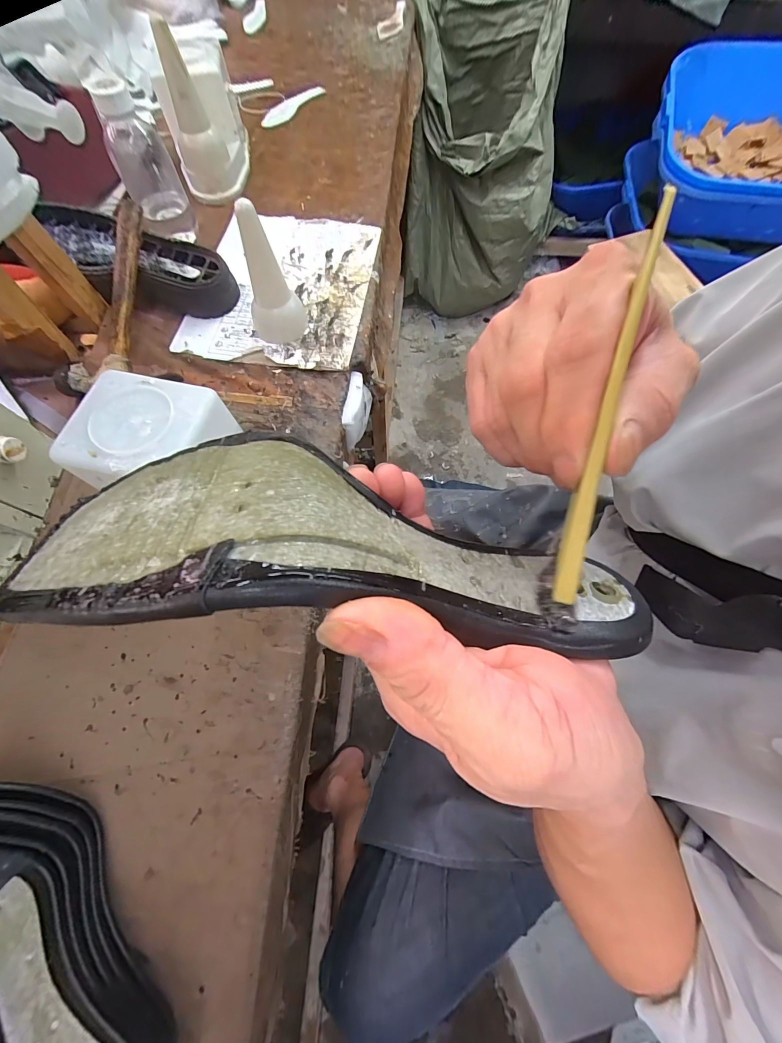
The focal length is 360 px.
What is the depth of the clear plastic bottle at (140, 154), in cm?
48.8
